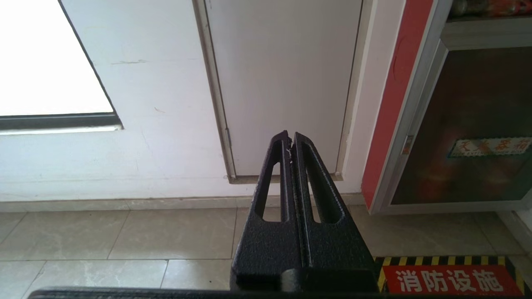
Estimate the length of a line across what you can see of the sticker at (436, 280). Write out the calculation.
Physical size ≈ 49.1 cm
Edge pixels: (387, 280), (513, 280)
Size in the image = 513 - 387 = 126 px
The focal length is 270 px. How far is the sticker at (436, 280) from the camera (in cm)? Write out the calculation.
Depth = focal length * physical size / size in the image = 270 * 49.1 / 126 = 105.2 cm
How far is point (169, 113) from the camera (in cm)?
107.0
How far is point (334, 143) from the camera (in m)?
1.20
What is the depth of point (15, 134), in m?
1.17
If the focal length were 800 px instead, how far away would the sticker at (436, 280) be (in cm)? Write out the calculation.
Depth = focal length * physical size / size in the image = 800 * 49.1 / 126 = 311.7 cm
